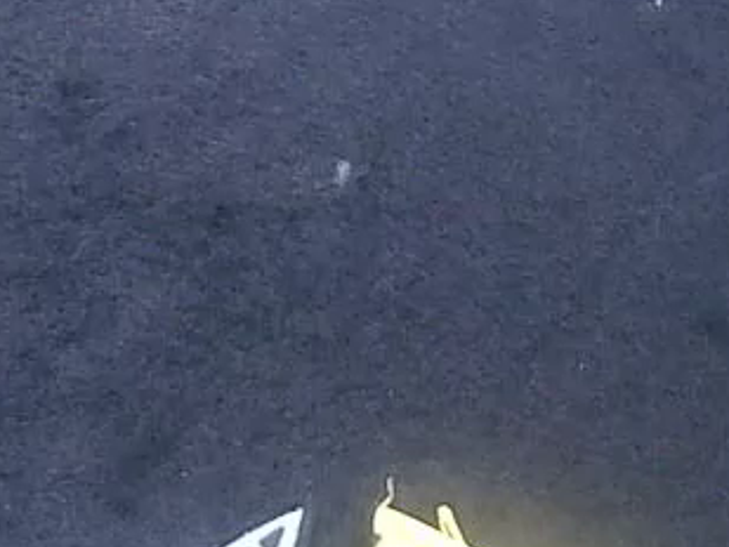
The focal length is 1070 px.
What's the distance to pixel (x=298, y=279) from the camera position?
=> 23.8 cm
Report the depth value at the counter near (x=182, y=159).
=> 25.3 cm
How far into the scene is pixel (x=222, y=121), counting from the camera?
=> 26.4 cm
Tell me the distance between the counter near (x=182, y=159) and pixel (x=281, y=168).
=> 2.3 cm
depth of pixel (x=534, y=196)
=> 27.3 cm
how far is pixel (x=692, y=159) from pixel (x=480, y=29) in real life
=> 7.2 cm
